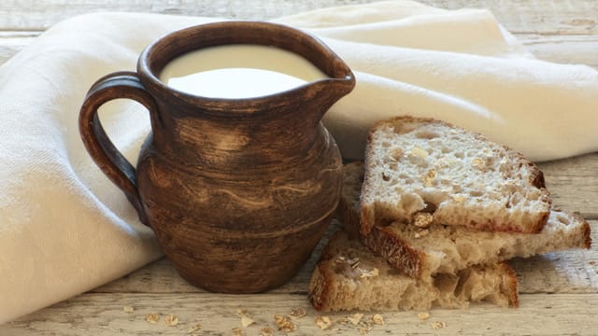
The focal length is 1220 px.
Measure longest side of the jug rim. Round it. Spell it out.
five inches
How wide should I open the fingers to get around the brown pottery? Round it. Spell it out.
six inches
